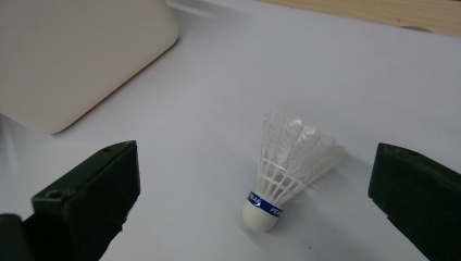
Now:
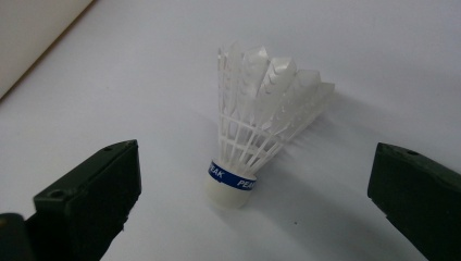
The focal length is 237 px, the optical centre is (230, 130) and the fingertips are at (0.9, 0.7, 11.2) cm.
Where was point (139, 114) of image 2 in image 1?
[188, 150]
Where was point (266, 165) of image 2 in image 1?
[291, 201]
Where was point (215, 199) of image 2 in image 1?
[252, 220]
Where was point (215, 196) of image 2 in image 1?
[252, 218]
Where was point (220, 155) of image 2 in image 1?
[258, 188]
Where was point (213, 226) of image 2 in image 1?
[244, 245]
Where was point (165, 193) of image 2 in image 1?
[206, 215]
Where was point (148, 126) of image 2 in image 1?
[195, 161]
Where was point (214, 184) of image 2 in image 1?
[253, 208]
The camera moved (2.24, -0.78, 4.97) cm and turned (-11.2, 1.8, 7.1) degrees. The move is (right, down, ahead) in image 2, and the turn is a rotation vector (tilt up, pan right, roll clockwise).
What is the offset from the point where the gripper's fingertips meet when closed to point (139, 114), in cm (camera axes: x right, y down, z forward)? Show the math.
In image 1: (188, 150)
Lens distortion: small
Corrected for the turn = (188, 150) rotated by (11.2, -1.8, -7.1) degrees = (180, 109)
Shift in x = 180 - 139 = 41 px
Pixels from centre = 180 - 230 = -50 px
Depth = (focal length × move right - pixels from centre × move ahead) / shift = (237 × 2.24 - (-50) × 4.97) / 41 = (530.88 - (-248.5)) / 41 = 779.38 / 41 = 19.0 cm
Right of the camera = (x - centre x) × depth / focal length = (139 - 230) × 19.0 / 237 = -7.3 cm
Down from the camera = (y - centre y) × depth / focal length = (114 - 130) × 19.0 / 237 = -1.3 cm
From the fingertips = (right, down, depth) - fingertips = (-7.3, -1.3, 19.0) - (0.9, 0.7, 11.2) = (-8.2, -2.0, 7.8) cm
Would closing now pinch that exact spot? no
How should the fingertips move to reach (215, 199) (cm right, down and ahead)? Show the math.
In image 1: (252, 220)
Lens distortion: small
Corrected for the turn = (252, 220) rotated by (11.2, -1.8, -7.1) degrees = (251, 167)
Shift in x = 251 - 215 = 36 px
Pixels from centre = 251 - 230 = 21 px
Depth = (focal length × move right - pixels from centre × move ahead) / shift = (237 × 2.24 - 21 × 4.97) / 36 = (530.88 - 104.37) / 36 = 426.51 / 36 = 11.8 cm
Right of the camera = (x - centre x) × depth / focal length = (215 - 230) × 11.8 / 237 = -0.7 cm
Down from the camera = (y - centre y) × depth / focal length = (199 - 130) × 11.8 / 237 = 3.4 cm
From the fingertips = (right, down, depth) - fingertips = (-0.7, 3.4, 11.8) - (0.9, 0.7, 11.2) = (-1.6, 2.7, 0.6) cm
Would closing now pinch that exact spot? no
